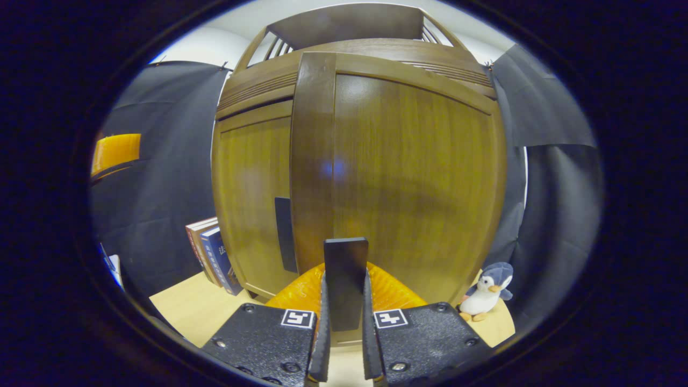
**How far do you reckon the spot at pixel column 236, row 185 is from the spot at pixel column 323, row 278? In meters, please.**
0.281 m

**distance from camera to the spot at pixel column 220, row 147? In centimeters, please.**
28.0 cm

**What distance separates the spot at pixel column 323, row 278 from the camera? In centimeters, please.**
11.2 cm

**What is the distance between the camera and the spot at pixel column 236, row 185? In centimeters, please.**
28.9 cm

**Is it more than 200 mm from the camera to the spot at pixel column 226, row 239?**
yes

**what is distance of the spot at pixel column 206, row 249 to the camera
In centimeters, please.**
36.9 cm

